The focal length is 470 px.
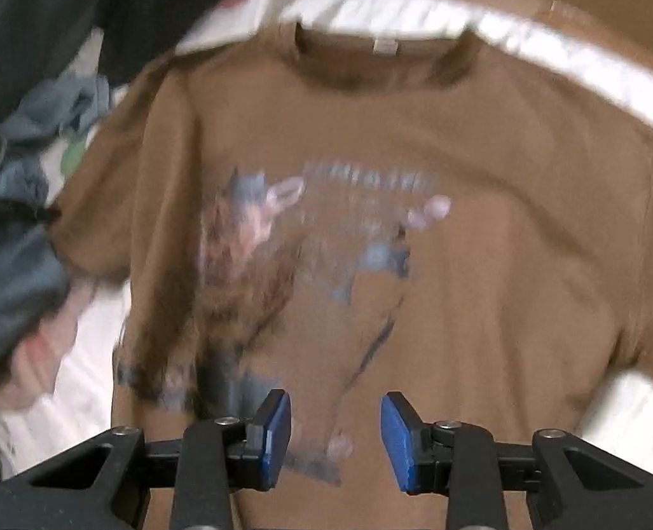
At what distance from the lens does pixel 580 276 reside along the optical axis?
0.29 meters

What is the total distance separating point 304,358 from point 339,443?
65mm

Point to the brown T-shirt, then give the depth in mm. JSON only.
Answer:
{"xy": [476, 253], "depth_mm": 327}

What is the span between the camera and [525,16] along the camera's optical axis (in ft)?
1.55

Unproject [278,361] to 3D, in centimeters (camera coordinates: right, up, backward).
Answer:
(-3.5, -6.9, -33.3)

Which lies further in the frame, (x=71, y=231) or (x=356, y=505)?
(x=71, y=231)

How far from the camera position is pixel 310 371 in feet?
1.07

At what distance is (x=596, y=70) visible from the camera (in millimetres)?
391

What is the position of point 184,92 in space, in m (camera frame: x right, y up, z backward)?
(-0.159, 0.194, -0.493)

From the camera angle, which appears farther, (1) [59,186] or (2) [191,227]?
(1) [59,186]

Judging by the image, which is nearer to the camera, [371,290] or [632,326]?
[632,326]

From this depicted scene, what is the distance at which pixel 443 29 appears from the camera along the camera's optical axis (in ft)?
1.49

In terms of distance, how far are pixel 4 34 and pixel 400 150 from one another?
609 millimetres

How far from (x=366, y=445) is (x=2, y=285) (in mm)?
388

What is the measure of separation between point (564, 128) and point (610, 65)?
0.434 ft

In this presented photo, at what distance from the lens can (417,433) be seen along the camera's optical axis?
9.6 centimetres

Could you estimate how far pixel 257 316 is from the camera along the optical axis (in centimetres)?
35.4

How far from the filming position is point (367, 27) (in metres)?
0.48
